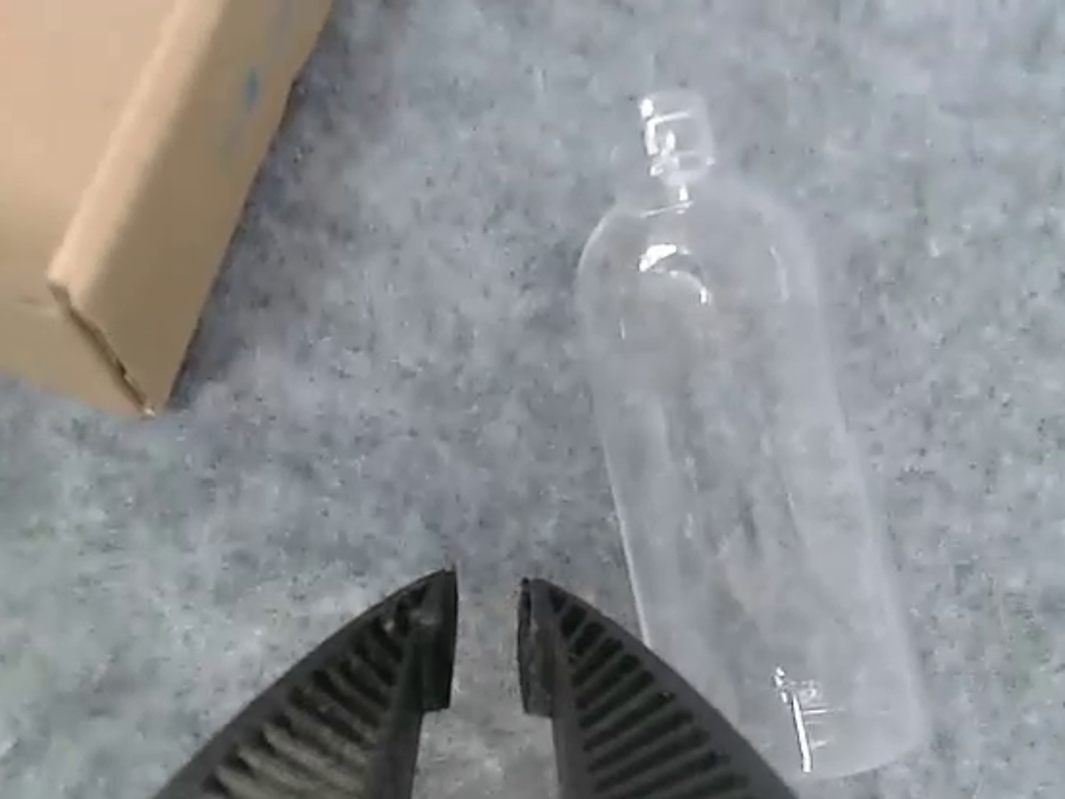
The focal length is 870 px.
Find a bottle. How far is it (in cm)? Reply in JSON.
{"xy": [757, 557], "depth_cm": 17.0}
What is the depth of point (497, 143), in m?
0.175
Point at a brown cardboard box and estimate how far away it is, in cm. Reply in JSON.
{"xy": [81, 270], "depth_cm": 9.9}
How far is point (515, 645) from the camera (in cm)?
15.6
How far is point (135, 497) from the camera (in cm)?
14.7
